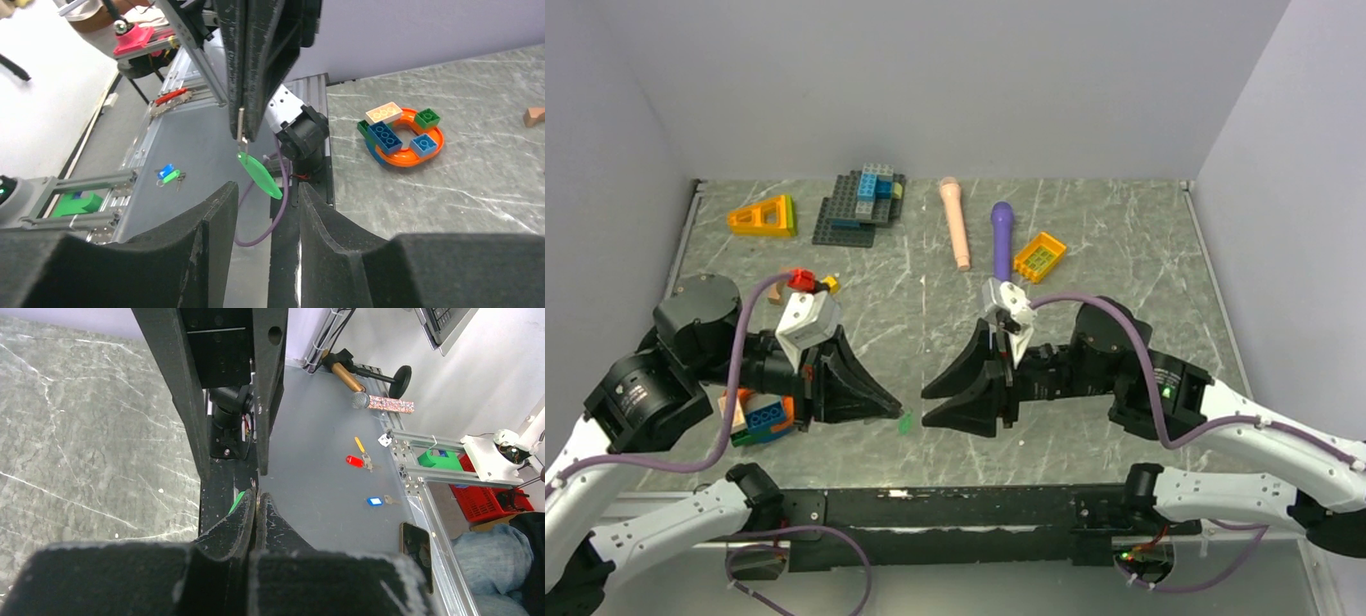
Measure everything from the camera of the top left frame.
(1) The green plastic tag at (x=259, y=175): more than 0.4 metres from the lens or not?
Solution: no
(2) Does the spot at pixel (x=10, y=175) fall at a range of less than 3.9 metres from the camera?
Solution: yes
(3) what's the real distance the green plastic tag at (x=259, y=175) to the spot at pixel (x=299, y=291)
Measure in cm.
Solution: 35.5 centimetres
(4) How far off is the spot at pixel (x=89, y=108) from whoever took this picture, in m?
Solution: 2.547 metres
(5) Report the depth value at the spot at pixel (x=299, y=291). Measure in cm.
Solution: 44.8 centimetres
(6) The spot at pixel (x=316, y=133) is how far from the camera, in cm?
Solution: 47.7 centimetres
